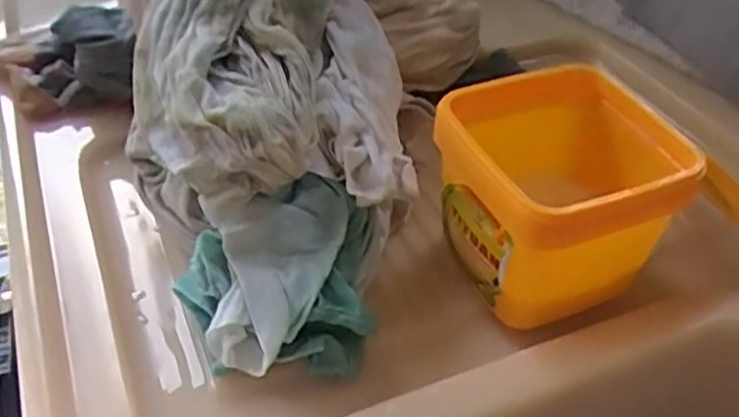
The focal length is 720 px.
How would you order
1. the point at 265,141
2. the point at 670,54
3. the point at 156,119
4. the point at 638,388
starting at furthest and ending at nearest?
the point at 670,54
the point at 156,119
the point at 638,388
the point at 265,141

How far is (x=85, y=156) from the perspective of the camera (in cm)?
56.0

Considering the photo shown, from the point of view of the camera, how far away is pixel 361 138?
1.463ft

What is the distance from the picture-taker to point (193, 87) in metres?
0.396

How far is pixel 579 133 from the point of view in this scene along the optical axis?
0.462 m

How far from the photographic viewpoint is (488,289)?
16.92 inches

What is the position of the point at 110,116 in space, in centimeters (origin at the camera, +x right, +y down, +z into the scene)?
(-21.0, -7.5, 58.7)

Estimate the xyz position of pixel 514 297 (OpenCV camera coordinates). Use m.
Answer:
(0.081, 0.050, 0.403)

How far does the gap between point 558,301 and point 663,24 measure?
0.347 metres

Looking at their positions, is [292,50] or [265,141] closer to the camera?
[265,141]

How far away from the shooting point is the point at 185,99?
0.414 metres

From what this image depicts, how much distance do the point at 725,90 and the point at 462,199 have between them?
0.301m

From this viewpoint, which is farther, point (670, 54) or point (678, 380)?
point (670, 54)

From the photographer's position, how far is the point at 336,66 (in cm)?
47.8

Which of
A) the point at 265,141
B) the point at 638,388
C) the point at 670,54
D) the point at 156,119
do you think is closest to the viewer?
the point at 265,141

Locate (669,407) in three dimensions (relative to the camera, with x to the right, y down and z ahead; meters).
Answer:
(0.177, 0.118, 0.427)

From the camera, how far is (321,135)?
0.435 metres

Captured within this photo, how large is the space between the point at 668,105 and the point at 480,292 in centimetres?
32.3

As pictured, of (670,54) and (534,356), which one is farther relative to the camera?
(670,54)

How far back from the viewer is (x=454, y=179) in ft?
1.382

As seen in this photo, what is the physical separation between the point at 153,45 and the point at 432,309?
0.237m

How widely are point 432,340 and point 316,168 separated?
12.5cm

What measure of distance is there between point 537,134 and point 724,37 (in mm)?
248
